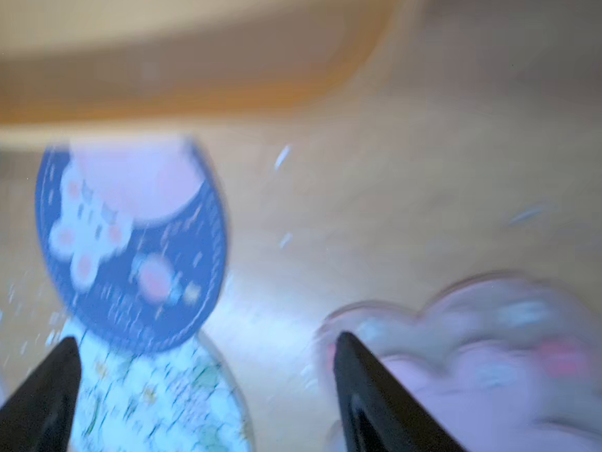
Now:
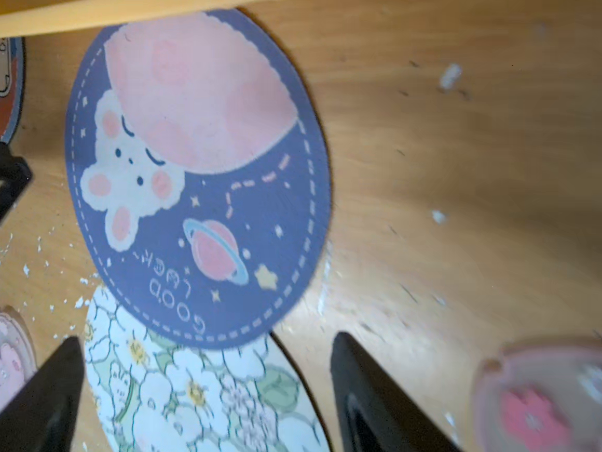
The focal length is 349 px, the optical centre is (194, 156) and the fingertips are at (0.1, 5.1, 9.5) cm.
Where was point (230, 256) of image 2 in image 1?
[168, 279]
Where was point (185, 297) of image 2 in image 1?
[137, 315]
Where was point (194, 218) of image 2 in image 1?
[141, 253]
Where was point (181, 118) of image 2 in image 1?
[128, 181]
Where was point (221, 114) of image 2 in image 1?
[156, 177]
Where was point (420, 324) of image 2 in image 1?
[285, 309]
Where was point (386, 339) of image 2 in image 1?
[268, 322]
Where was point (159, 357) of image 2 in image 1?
[121, 367]
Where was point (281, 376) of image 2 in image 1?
[209, 362]
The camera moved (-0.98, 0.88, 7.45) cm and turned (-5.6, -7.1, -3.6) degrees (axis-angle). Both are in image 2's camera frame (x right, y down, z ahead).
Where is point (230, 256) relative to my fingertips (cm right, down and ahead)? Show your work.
In image 1: (168, 279)
Lens distortion: small
With the camera's turn undone = (168, 279) rotated by (5.6, 7.1, 3.6) degrees = (205, 241)
Disparity in x = 205 - 230 = -25 px
Pixels from centre = 205 - 194 = 11 px
Depth = (focal length * move right - pixels from centre * move ahead) / disparity = (349 * (-0.98) - 11 * 7.45) / (-25) = (-342.02 - 81.95) / (-25) = -423.97 / (-25) = 17.0 cm
Right of the camera: about 1.7 cm
Down from the camera: about 4.5 cm
From the fingertips = (right, down, depth) - fingertips = (1.7, 4.5, 17.0) - (0.1, 5.1, 9.5) = (1.6, -0.6, 7.5) cm
Would the fingertips close on that exact spot? no
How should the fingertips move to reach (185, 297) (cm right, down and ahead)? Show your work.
In image 1: (137, 315)
Lens distortion: small, but non-square pixels can throw off triangulation
Estimated depth: about 19.5 cm
Right of the camera: about -0.5 cm
Down from the camera: about 7.3 cm
From the fingertips = (right, down, depth) - fingertips = (-0.5, 7.3, 19.5) - (0.1, 5.1, 9.5) = (-0.6, 2.2, 10.0) cm
Would the fingertips close on that exact spot? no
